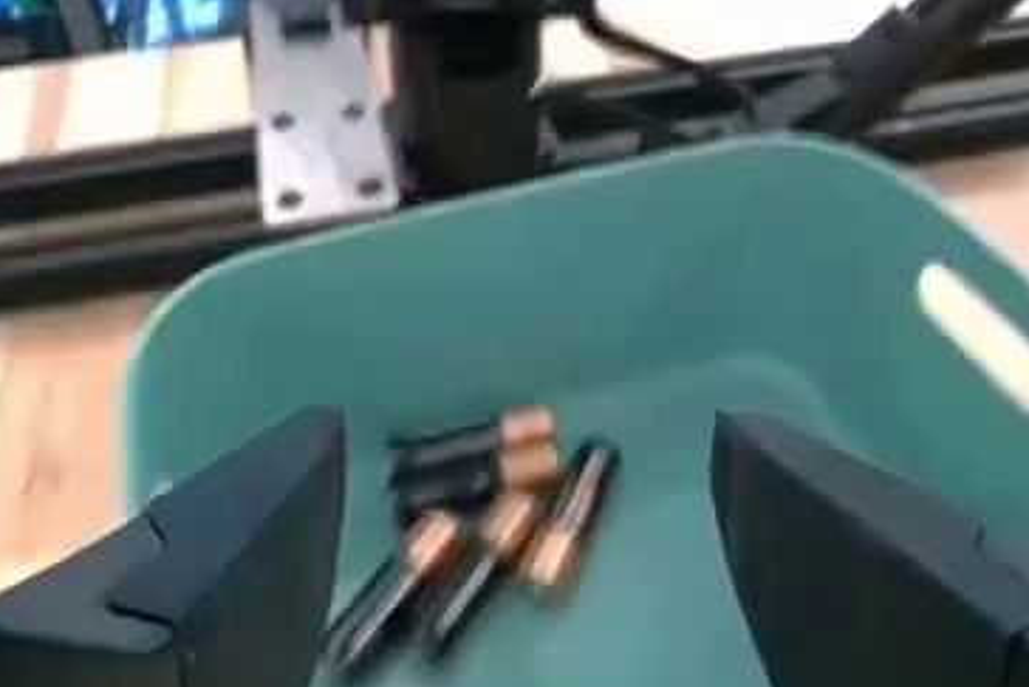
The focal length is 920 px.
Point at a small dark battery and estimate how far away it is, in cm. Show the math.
Position in the image: (504, 532)
Edges: (427, 653), (530, 494)
Size in the image = sqrt((530 - 427)**2 + (653 - 494)**2) = 189 px
Real size ~ 5.0 cm
Depth = focal length * real size / size in the image = 920 * 5.0 / 189 = 24.3 cm
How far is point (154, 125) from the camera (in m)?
0.42
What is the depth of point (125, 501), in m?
0.18
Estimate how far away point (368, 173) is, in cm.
34.6
